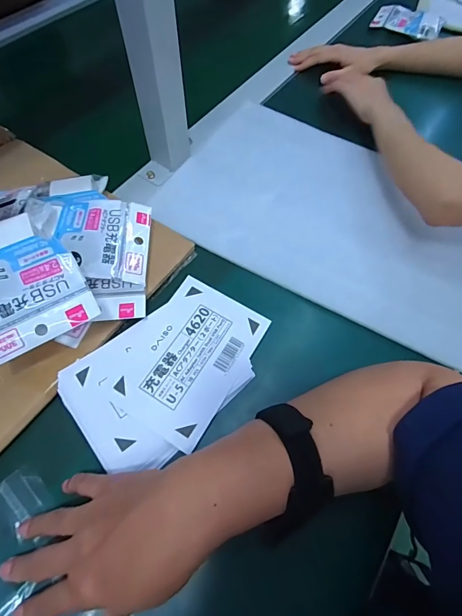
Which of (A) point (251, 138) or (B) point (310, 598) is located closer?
(B) point (310, 598)

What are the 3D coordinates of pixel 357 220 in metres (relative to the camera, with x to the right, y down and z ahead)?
(0.164, -0.113, 0.459)

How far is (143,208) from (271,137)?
0.24 meters

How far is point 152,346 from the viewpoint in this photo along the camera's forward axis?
0.37 meters

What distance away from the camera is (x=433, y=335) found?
382 millimetres

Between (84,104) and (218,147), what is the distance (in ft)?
1.18

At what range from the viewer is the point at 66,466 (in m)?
0.33

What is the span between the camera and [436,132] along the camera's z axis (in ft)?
2.02

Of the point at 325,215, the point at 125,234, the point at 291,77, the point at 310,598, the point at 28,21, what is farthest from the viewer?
the point at 28,21

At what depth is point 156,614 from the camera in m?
0.29

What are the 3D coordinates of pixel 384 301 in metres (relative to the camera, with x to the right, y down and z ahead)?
(0.175, -0.008, 0.409)

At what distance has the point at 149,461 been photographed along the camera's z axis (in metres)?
0.33

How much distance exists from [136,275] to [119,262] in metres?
0.02

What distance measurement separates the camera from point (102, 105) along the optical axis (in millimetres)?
691

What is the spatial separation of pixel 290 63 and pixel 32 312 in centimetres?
59.1

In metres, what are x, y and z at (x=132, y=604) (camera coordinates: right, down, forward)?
(-0.058, 0.176, 0.234)

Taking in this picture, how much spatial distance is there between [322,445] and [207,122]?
0.47m

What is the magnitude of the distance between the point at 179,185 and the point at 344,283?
247 mm

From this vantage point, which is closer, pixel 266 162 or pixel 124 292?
pixel 124 292

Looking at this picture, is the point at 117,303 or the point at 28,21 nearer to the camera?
the point at 117,303

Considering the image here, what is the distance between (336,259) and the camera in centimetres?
43.5

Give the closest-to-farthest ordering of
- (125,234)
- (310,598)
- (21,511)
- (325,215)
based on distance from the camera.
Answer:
(310,598) < (21,511) < (125,234) < (325,215)

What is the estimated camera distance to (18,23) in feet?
2.14
